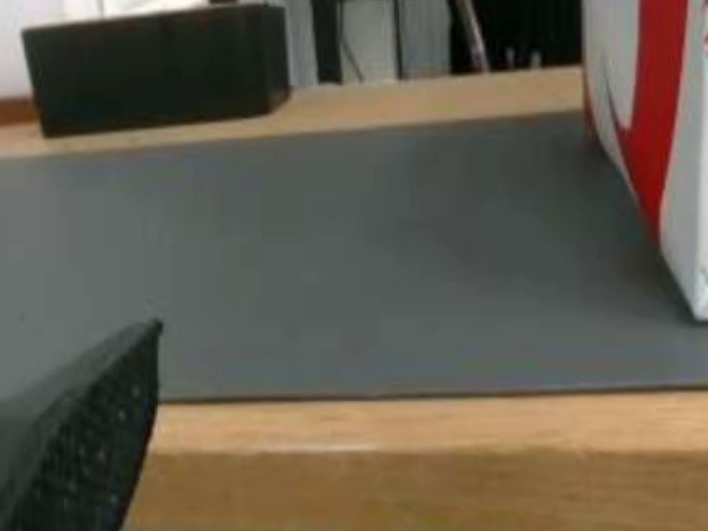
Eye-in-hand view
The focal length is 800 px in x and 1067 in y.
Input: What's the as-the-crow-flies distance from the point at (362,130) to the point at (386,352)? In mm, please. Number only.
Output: 383
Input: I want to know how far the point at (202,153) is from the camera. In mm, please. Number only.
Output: 623
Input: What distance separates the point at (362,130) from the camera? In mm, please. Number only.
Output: 634
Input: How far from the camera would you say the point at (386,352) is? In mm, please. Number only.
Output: 264
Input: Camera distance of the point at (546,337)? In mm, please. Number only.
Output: 256
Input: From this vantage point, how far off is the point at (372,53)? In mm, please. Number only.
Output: 1900
